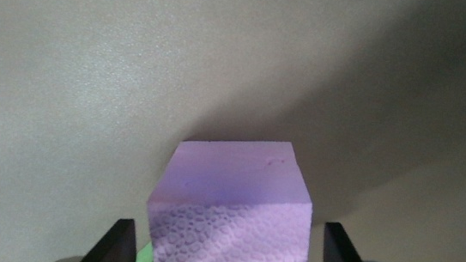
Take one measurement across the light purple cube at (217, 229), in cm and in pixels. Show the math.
Physical span ≈ 5.8 cm
Edges: (149, 229), (310, 229)
Apparent span = 310 − 149 = 161 px
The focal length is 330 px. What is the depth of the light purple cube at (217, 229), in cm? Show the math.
Distance from the camera = focal length × physical span ÷ apparent span = 330 × 5.8 ÷ 161 = 11.9 cm
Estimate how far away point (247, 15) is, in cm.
16.1
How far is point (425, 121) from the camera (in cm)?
17.5
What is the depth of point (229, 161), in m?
0.15
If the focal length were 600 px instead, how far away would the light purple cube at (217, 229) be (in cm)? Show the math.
Distance from the camera = focal length × physical span ÷ apparent span = 600 × 5.8 ÷ 161 = 21.6 cm
